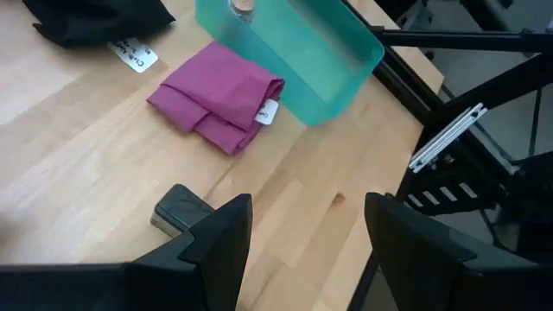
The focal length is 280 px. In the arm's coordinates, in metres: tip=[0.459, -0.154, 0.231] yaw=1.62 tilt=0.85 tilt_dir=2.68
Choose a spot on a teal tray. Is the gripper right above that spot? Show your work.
Teal tray: pixel (306, 38)
Going straight down, the gripper lands at: (184, 244)
Offset right in the picture ≈ 0.156 m
Offset up in the picture ≈ 0.335 m
Picture right, in the arm's axes = (cos(yaw), sin(yaw)) = (cos(1.62), sin(1.62)) = (-0.049, 0.999)
Picture up, in the arm's axes = (-sin(yaw), cos(yaw)) = (-0.999, -0.049)
Move = offset right × picture right + offset up × picture up = 0.156 × (-0.049, 0.999) + 0.335 × (-0.999, -0.049) = (-0.342, 0.139) m
New position = tip + move = (0.459, -0.154) + (-0.342, 0.139) = (0.117, -0.015) m
Length of the move = √((-0.342)² + 0.139²) = 0.369 m
Lined up (within 0.02 m)? 0.369 ≥ 0.02, so no
